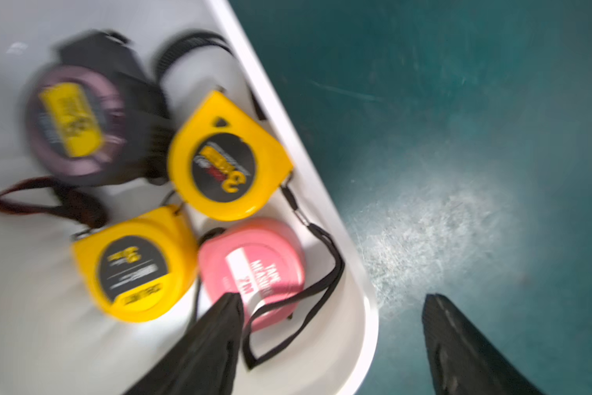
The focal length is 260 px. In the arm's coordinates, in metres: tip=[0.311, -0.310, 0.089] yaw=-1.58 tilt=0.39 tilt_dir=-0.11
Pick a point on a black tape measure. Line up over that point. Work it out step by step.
Black tape measure: pixel (99, 130)
Where the gripper would land: (330, 240)
Error right in the picture ≈ -0.111 m
Error up in the picture ≈ 0.063 m
Picture right, in the arm's axes = (cos(yaw), sin(yaw)) = (cos(-1.58), sin(-1.58)) = (-0.009, -1.000)
Picture up, in the arm's axes = (-sin(yaw), cos(yaw)) = (1.000, -0.009)
Move = error right × picture right + error up × picture up = -0.111 × (-0.009, -1.000) + 0.063 × (1.000, -0.009) = (0.064, 0.110) m
Target = tip + move = (0.311, -0.310) + (0.064, 0.110) = (0.375, -0.200) m
Length of the move = √(0.064² + 0.110²) = 0.127 m
Lined up already (within 0.02 m)? 0.127 ≥ 0.02, so no
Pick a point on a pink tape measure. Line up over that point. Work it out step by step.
Pink tape measure: pixel (253, 259)
Where the gripper would land: (330, 240)
Error right in the picture ≈ -0.044 m
Error up in the picture ≈ -0.005 m
Picture right, in the arm's axes = (cos(yaw), sin(yaw)) = (cos(-1.58), sin(-1.58)) = (-0.009, -1.000)
Picture up, in the arm's axes = (-sin(yaw), cos(yaw)) = (1.000, -0.009)
Move = error right × picture right + error up × picture up = -0.044 × (-0.009, -1.000) + (-0.005) × (1.000, -0.009) = (-0.005, 0.044) m
Target = tip + move = (0.311, -0.310) + (-0.005, 0.044) = (0.306, -0.266) m
Length of the move = √((-0.005)² + 0.044²) = 0.044 m
Lined up already (within 0.02 m)? 0.044 ≥ 0.02, so no
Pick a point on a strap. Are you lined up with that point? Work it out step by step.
Strap: pixel (81, 208)
Where the gripper would land: (330, 240)
Error right in the picture ≈ -0.143 m
Error up in the picture ≈ 0.023 m
Picture right, in the arm's axes = (cos(yaw), sin(yaw)) = (cos(-1.58), sin(-1.58)) = (-0.009, -1.000)
Picture up, in the arm's axes = (-sin(yaw), cos(yaw)) = (1.000, -0.009)
Move = error right × picture right + error up × picture up = -0.143 × (-0.009, -1.000) + 0.023 × (1.000, -0.009) = (0.024, 0.143) m
Target = tip + move = (0.311, -0.310) + (0.024, 0.143) = (0.335, -0.167) m
Length of the move = √(0.024² + 0.143²) = 0.145 m
Lined up (within 0.02 m)? 0.145 ≥ 0.02, so no
